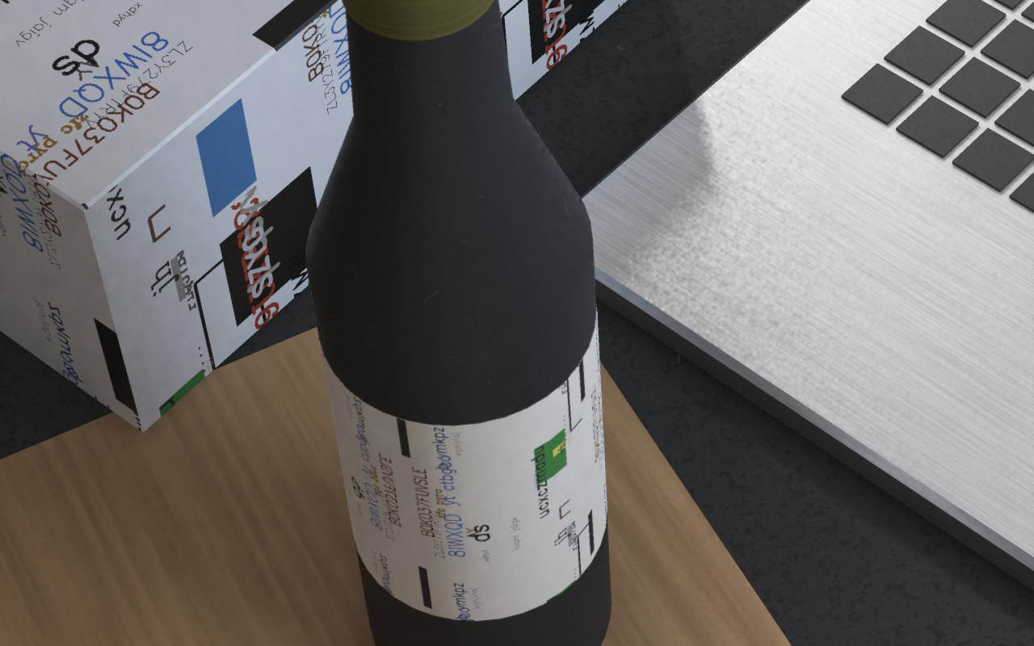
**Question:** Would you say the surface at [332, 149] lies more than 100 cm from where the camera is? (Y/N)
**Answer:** N

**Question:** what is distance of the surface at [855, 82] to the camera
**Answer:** Approximately 78.1 cm.

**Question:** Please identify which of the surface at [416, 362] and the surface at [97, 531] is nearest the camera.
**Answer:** The surface at [416, 362], by the look of it.

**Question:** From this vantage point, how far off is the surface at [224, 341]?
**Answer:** 74.2 cm, roughly.

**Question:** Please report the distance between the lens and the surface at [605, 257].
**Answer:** Its depth is about 74.8 cm.

